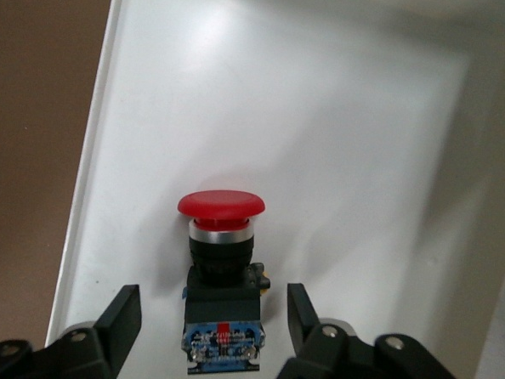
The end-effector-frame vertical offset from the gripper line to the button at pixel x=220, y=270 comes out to 2.1cm up.
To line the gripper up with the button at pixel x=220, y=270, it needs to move 0.4cm right.
